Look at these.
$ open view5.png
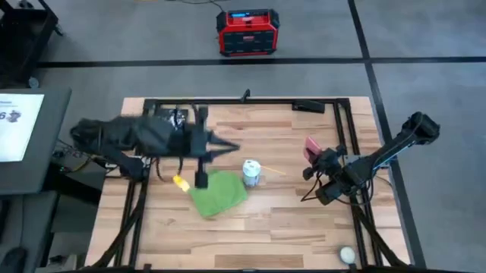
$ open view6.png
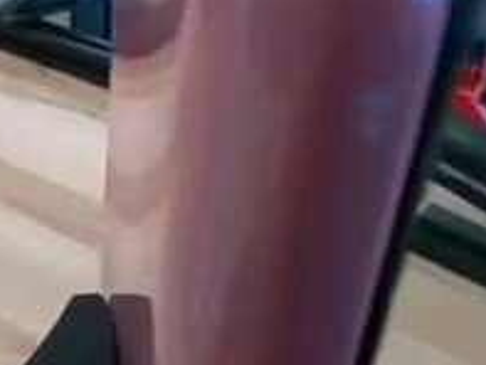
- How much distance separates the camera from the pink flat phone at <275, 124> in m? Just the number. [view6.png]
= 0.049
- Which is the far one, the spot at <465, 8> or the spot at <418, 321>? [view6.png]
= spot at <418, 321>
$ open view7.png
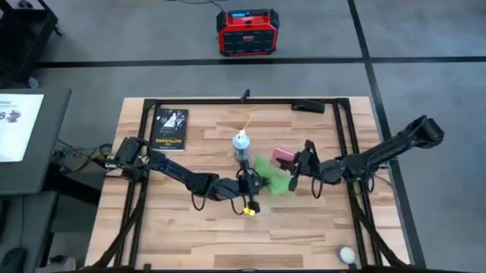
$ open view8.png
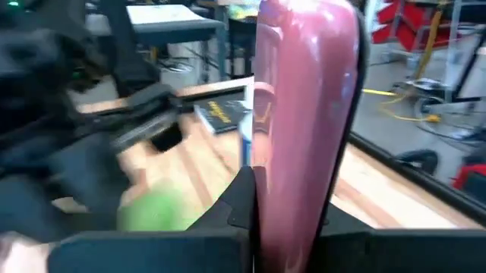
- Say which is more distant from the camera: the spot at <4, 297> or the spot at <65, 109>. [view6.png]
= spot at <65, 109>
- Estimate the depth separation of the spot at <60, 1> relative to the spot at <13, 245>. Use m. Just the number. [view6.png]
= 0.152
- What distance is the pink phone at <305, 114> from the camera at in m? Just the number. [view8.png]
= 0.043
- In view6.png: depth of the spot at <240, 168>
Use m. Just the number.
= 0.050
